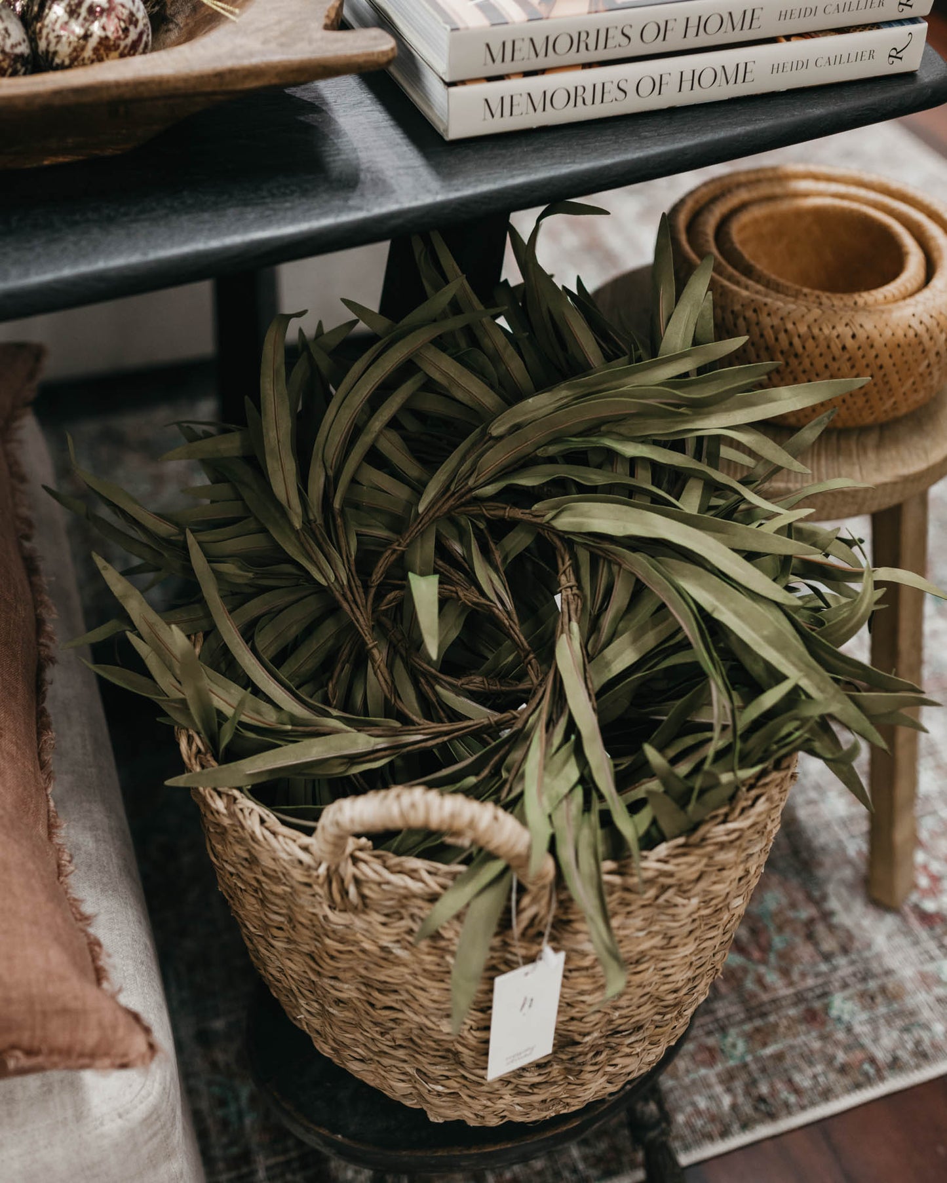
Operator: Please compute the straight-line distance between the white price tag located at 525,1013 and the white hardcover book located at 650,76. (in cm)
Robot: 58.8 centimetres.
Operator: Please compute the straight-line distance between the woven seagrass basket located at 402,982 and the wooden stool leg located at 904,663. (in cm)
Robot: 61.9 centimetres.
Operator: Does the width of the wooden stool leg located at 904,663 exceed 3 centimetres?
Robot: Yes.
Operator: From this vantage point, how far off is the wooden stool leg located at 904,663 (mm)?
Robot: 1420 millimetres.
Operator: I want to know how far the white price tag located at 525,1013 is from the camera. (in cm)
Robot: 99.0 centimetres.
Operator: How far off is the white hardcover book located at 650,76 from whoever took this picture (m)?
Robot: 1.026 metres.
